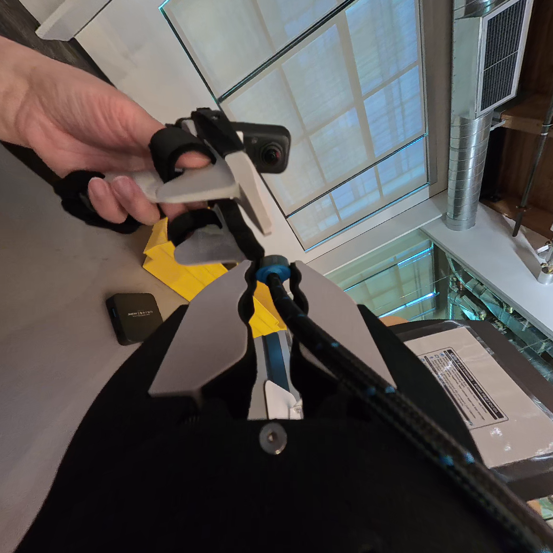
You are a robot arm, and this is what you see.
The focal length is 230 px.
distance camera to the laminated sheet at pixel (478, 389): 394 mm.
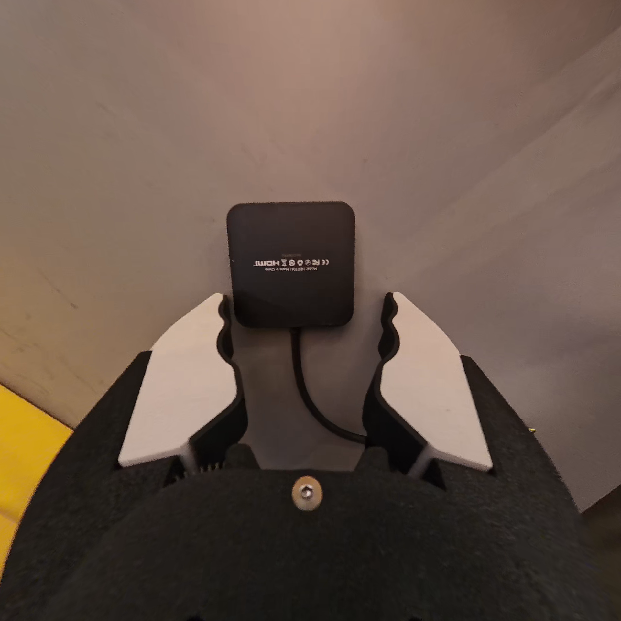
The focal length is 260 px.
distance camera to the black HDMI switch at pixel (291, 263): 129 mm.
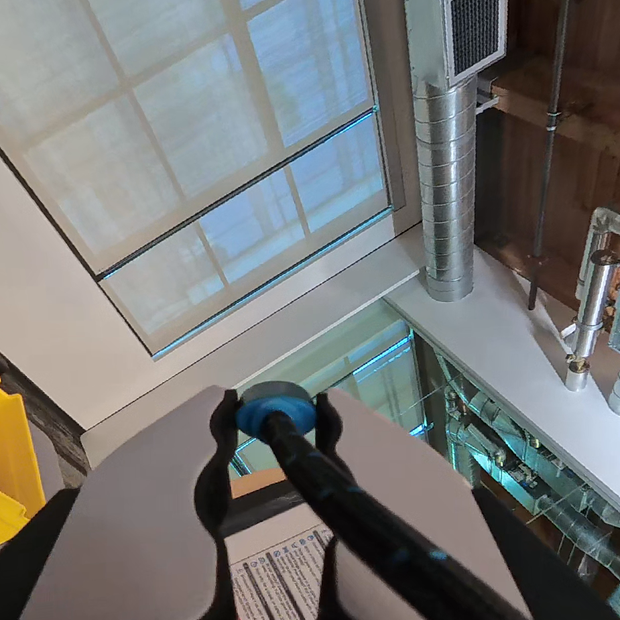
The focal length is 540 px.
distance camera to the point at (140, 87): 3005 mm.
